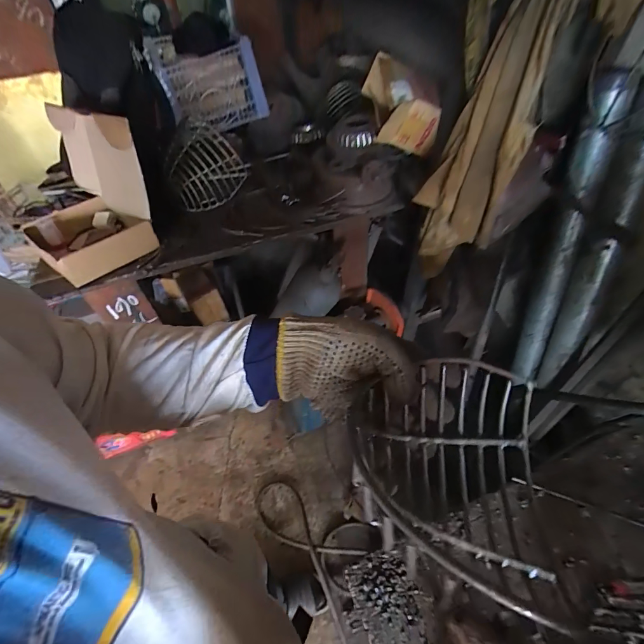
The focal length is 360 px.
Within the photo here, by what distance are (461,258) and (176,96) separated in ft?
2.964

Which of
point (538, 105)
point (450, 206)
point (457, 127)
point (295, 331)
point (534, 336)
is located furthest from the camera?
point (534, 336)

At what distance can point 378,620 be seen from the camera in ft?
1.028

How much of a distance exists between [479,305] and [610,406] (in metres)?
0.696

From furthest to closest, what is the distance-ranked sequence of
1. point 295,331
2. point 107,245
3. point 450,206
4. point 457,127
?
point 107,245
point 450,206
point 457,127
point 295,331

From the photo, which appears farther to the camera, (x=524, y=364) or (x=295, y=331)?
(x=524, y=364)

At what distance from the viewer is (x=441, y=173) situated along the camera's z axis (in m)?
0.702

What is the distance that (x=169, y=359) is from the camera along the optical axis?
0.309m

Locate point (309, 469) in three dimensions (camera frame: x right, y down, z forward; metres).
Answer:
(-0.044, 0.523, 1.266)

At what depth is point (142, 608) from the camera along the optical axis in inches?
7.11

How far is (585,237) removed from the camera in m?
0.879

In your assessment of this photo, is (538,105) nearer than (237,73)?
Yes

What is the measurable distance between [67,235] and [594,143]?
1284 mm

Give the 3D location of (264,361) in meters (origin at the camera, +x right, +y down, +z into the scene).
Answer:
(-0.048, 0.033, 0.298)

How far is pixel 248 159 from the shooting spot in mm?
1156

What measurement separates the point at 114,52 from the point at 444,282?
996 mm

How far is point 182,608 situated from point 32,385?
147 mm

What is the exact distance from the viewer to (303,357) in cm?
29.4

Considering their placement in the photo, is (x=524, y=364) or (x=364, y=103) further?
(x=524, y=364)

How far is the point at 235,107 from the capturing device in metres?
1.087

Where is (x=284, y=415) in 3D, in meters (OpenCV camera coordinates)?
(-0.146, 0.365, 1.395)

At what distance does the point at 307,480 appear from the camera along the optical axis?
124.4 cm

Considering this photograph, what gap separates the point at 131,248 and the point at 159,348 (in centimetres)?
60.5
